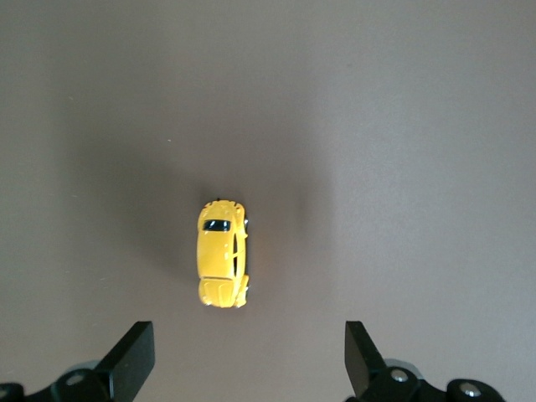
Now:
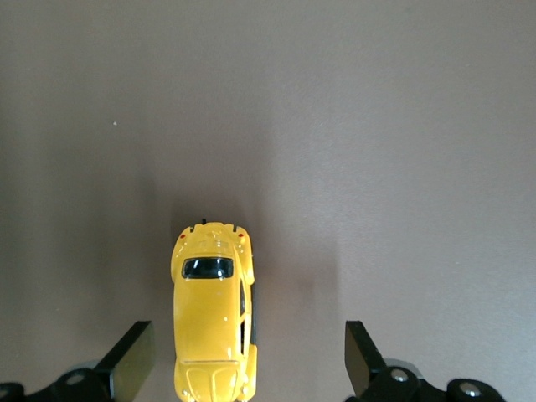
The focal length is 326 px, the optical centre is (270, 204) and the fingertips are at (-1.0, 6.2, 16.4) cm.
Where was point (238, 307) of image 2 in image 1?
[232, 248]
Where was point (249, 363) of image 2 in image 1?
[241, 286]
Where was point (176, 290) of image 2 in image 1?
[199, 237]
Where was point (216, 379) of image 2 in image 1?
[221, 290]
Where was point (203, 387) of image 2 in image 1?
[214, 294]
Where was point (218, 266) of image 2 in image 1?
[222, 225]
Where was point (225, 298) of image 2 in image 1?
[225, 243]
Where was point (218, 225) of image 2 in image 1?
[225, 202]
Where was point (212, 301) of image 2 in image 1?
[218, 244]
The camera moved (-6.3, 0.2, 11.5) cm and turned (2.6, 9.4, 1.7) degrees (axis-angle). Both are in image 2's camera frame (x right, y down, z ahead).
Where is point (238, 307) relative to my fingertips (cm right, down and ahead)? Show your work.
Match in image 1: (232, 248)
Lens distortion: small
Without the rotation = (232, 248) rotated by (-2.6, -9.4, -1.7) degrees = (177, 267)
Parallax in x = 177 - 238 = -61 px
Pixels from centre = 177 - 270 = -93 px
Depth = (focal length * move right - pixels from centre * move ahead) / parallax = (326 * (-6.3) - (-93) * 11.5) / (-61) = (-2053.8 - (-1069.5)) / (-61) = -984.3 / (-61) = 16.1 cm
Right of the camera = (x - centre x) * depth / focal length = (238 - 270) * 16.1 / 326 = -1.6 cm
Down from the camera = (y - centre y) * depth / focal length = (307 - 204) * 16.1 / 326 = 5.1 cm
From the fingertips = (right, down, depth) - fingertips = (-1.6, 5.1, 16.1) - (-1.0, 6.2, 16.4) = (-0.6, -1.1, -0.3) cm
Is that point where the fingertips would close? maybe
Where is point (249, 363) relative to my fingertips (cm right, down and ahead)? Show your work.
Match in image 1: (241, 286)
Lens distortion: small
Without the rotation = (241, 286) rotated by (-2.6, -9.4, -1.7) degrees = (188, 306)
Parallax in x = 188 - 249 = -61 px
Pixels from centre = 188 - 270 = -82 px
Depth = (focal length * move right - pixels from centre * move ahead) / parallax = (326 * (-6.3) - (-82) * 11.5) / (-61) = (-2053.8 - (-943)) / (-61) = -1110.8 / (-61) = 18.2 cm
Right of the camera = (x - centre x) * depth / focal length = (249 - 270) * 18.2 / 326 = -1.2 cm
Down from the camera = (y - centre y) * depth / focal length = (363 - 204) * 18.2 / 326 = 8.9 cm
From the fingertips = (right, down, depth) - fingertips = (-1.2, 8.9, 18.2) - (-1.0, 6.2, 16.4) = (-0.2, 2.7, 1.8) cm
Is that point where the fingertips would close? no
